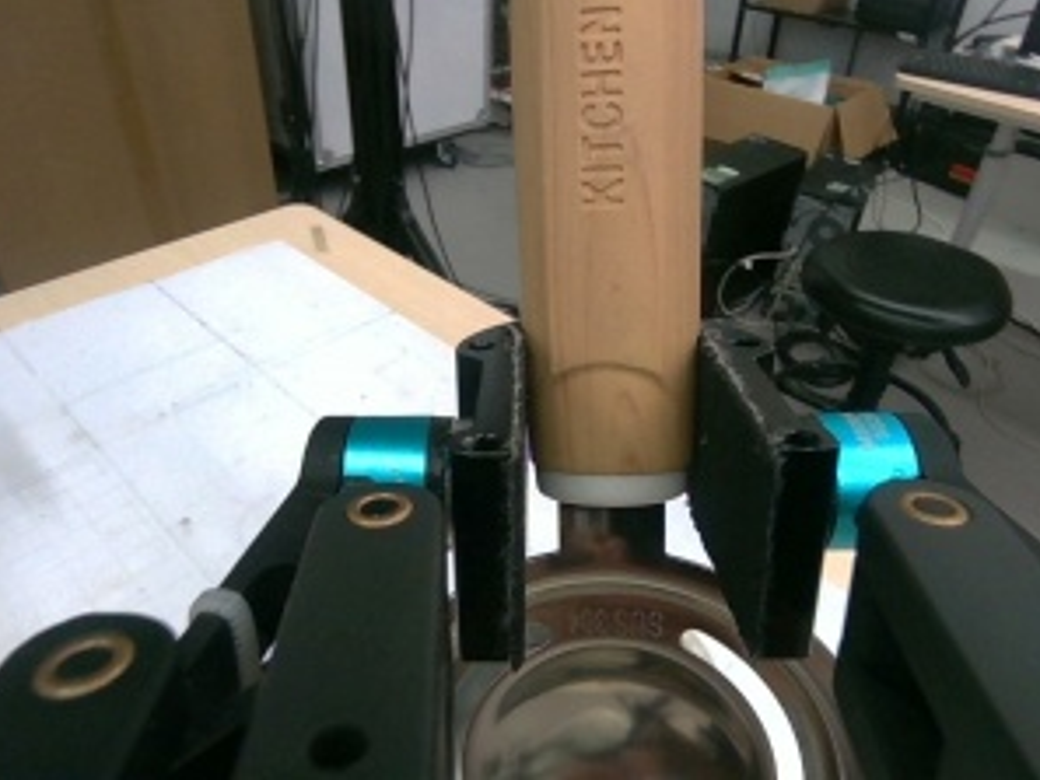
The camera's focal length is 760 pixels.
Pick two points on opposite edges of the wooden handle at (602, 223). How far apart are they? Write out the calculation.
Real size ≈ 2.3 cm
Edges: (520, 223), (698, 223)
Size in pixels = 698 - 520 = 178 px
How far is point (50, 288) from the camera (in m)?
0.699
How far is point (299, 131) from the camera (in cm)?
212.2
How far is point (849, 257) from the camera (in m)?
1.243
